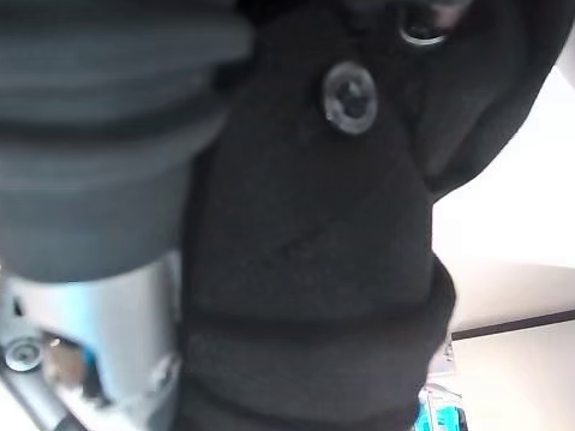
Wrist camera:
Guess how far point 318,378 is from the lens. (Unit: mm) 71 millimeters.
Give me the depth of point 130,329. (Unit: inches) 3.3 inches.
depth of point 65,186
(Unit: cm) 6.0 centimeters.
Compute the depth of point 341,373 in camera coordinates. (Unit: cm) 7.1 centimeters.
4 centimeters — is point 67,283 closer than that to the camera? No.
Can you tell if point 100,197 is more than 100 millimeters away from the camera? No.
